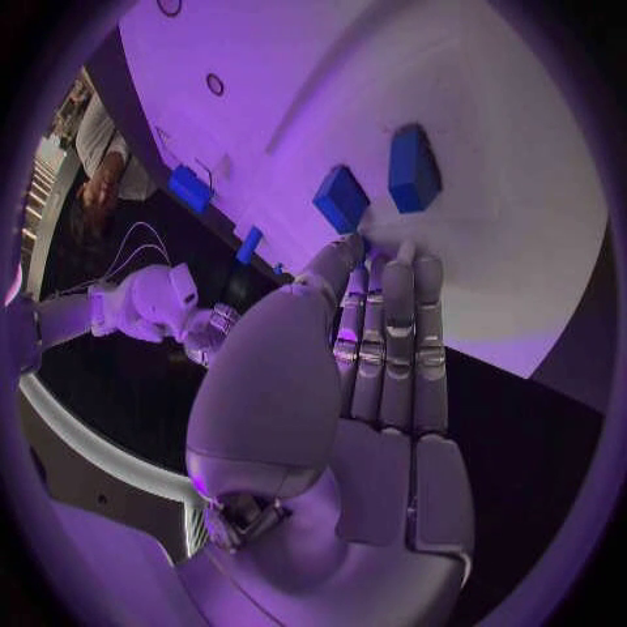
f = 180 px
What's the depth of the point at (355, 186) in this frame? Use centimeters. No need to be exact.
7 cm
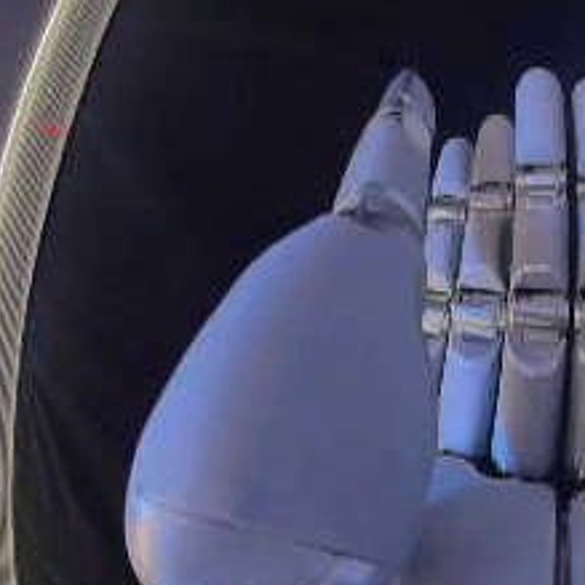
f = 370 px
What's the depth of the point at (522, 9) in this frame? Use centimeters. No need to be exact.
50 cm
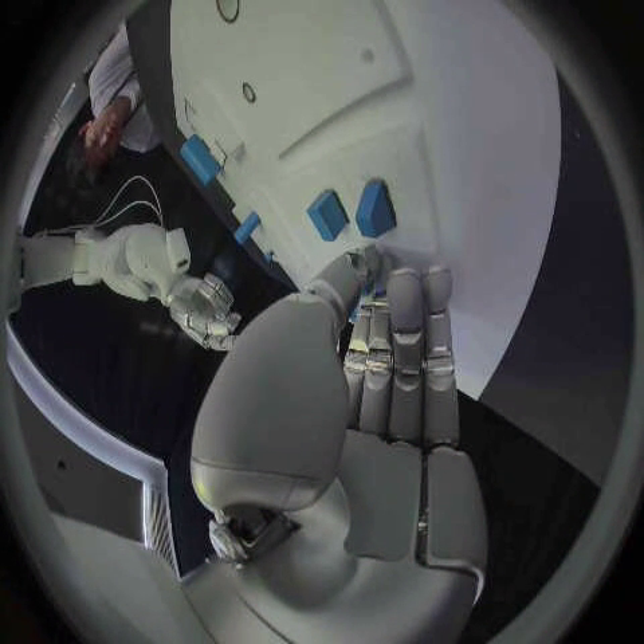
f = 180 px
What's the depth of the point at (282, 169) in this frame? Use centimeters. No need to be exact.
12 cm
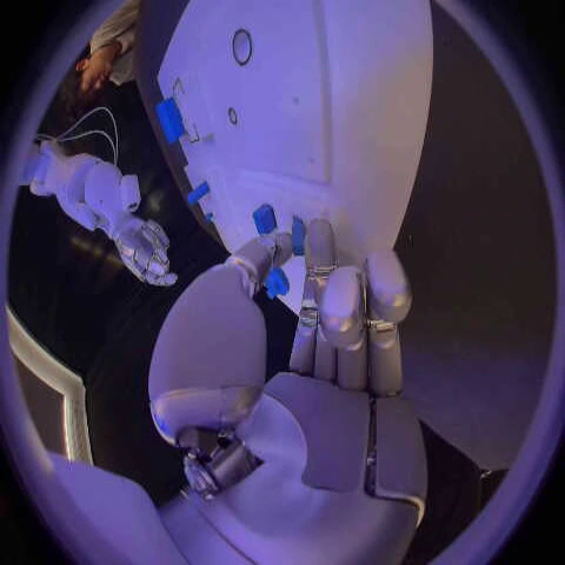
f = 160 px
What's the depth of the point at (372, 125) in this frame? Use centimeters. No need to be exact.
6 cm
